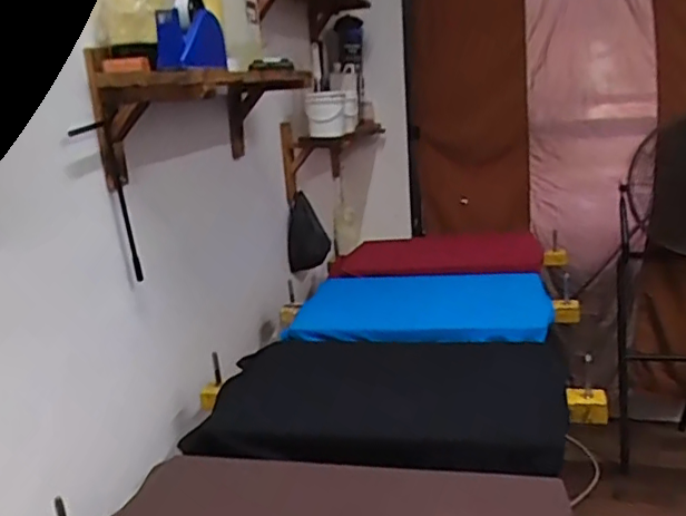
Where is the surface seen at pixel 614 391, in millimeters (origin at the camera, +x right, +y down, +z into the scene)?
(1011, 498, 2411)

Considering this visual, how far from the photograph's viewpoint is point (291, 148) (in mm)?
1955

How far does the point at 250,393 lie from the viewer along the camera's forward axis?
1443 millimetres

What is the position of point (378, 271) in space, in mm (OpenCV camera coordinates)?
(113, 43, 2083)

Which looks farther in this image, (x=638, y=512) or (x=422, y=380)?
(x=638, y=512)

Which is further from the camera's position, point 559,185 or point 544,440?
point 559,185

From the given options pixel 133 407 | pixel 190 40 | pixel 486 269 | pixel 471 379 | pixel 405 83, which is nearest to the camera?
pixel 190 40

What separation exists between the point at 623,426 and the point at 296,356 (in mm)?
1681

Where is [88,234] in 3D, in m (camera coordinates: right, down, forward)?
(-0.459, -0.042, 1.164)

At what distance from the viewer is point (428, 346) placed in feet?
4.705

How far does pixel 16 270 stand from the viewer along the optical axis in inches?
43.94

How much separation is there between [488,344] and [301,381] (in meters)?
0.425

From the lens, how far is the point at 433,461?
1026mm

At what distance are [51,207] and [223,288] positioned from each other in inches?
27.63

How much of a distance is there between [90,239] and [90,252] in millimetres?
25

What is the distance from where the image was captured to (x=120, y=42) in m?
1.066

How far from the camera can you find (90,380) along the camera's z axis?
1.227 m

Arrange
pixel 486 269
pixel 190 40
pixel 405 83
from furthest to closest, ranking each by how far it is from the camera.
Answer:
pixel 405 83, pixel 486 269, pixel 190 40

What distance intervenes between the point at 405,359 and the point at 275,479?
61.2 centimetres

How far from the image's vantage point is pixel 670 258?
2166mm

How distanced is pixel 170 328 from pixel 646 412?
6.680 ft

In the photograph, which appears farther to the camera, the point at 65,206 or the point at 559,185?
the point at 559,185

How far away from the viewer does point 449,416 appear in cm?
148.0
